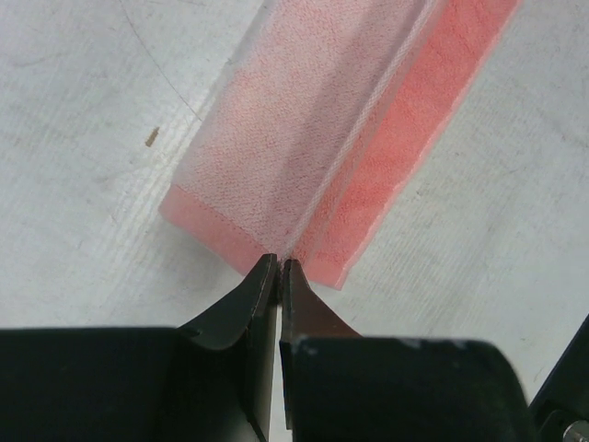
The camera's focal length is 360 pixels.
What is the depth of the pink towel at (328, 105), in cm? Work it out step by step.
True span ≈ 12.6 cm
Opposite edges: (243, 55), (418, 159)
Span in pixels = √((418 - 243)² + (159 - 55)²) = 204 px
Depth = focal length · true span / span in pixels = 360 · 12.6 / 204 = 22.2 cm
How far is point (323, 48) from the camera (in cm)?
20.6
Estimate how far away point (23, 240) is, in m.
0.20
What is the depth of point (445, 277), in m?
0.26
